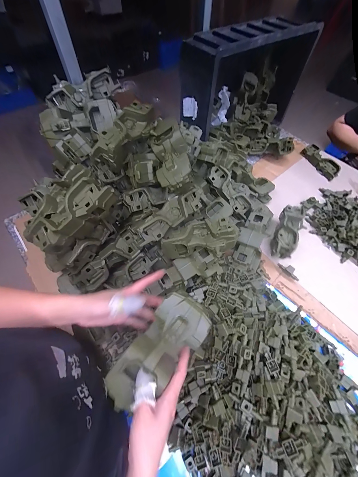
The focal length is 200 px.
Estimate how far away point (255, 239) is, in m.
0.537
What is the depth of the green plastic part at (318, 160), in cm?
83.7
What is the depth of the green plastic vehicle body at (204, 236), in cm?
47.9
